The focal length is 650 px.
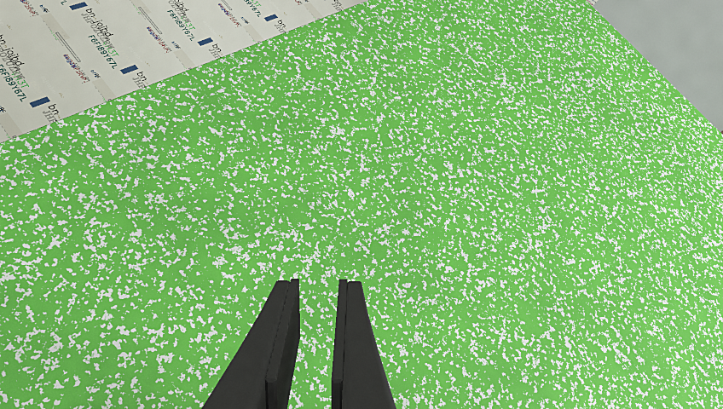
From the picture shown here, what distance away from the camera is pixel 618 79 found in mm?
878

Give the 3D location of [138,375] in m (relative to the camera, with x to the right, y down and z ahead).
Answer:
(-0.165, 0.126, 0.478)

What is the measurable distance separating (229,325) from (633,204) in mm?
499

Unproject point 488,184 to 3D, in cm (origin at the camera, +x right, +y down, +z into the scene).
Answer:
(13.6, -2.2, 69.7)

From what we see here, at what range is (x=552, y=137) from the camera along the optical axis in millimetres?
771

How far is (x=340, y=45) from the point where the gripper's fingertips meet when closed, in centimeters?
61.1

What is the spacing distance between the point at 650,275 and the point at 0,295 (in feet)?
2.063

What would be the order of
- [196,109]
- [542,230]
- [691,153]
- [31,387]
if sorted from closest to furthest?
[31,387]
[196,109]
[542,230]
[691,153]

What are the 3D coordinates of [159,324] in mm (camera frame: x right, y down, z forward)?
(-157, 93, 502)

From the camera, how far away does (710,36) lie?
1.268 m

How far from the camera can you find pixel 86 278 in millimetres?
500

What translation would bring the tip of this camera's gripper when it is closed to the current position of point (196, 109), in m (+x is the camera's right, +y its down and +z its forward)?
(-0.147, -0.114, 0.466)

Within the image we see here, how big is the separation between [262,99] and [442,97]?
21.3 centimetres

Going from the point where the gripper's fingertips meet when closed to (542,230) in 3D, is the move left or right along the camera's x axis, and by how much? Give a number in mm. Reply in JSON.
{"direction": "right", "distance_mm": 203}

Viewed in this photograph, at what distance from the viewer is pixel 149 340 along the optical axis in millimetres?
494

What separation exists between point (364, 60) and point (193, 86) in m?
0.199

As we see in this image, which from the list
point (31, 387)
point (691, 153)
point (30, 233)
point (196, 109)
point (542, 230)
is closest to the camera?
point (31, 387)

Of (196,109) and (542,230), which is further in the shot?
(542,230)

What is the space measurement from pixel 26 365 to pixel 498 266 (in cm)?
42.1

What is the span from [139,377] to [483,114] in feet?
1.541

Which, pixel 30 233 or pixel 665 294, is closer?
pixel 30 233

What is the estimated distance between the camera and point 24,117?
4.798 ft

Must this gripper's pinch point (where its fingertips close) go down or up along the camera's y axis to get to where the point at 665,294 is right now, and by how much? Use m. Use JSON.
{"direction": "down", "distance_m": 0.075}

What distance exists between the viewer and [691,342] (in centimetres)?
68.6

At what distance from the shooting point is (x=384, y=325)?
0.569 meters

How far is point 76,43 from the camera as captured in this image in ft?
5.277
